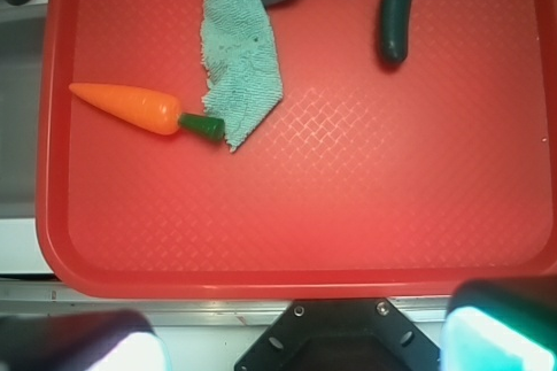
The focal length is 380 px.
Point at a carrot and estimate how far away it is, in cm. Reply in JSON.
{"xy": [133, 107], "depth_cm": 26.2}
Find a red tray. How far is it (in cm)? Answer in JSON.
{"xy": [363, 208], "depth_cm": 28.6}
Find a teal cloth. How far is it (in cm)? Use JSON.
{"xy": [239, 47], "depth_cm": 27.0}
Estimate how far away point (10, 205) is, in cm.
29.1
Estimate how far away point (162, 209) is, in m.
0.282
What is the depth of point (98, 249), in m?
0.280
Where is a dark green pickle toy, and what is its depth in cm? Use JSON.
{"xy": [394, 17], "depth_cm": 27.2}
